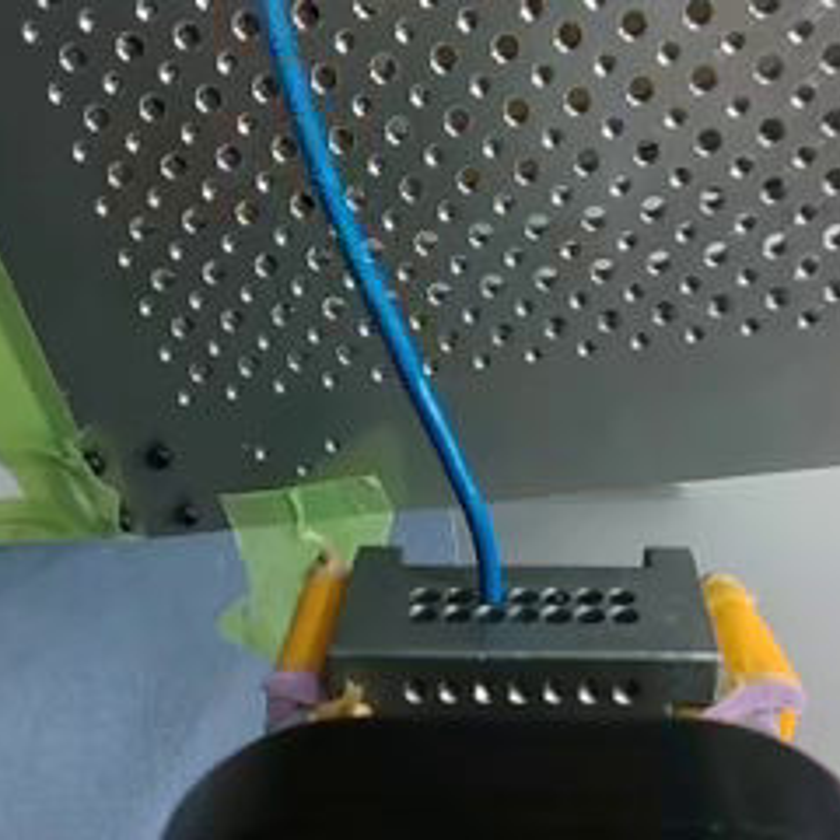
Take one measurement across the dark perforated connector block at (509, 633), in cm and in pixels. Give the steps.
Physical span ≈ 4.0 cm
Edge pixels: (334, 633), (712, 633)
Apparent span = 712 - 334 = 378 px
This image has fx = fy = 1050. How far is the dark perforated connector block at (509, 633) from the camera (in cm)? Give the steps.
Depth = focal length · physical span / apparent span = 1050 · 4.0 / 378 = 11.1 cm
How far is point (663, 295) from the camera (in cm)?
38.1
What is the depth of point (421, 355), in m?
0.402
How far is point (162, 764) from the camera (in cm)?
60.3
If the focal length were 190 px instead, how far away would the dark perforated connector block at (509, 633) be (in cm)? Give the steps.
Depth = focal length · physical span / apparent span = 190 · 4.0 / 378 = 2.0 cm
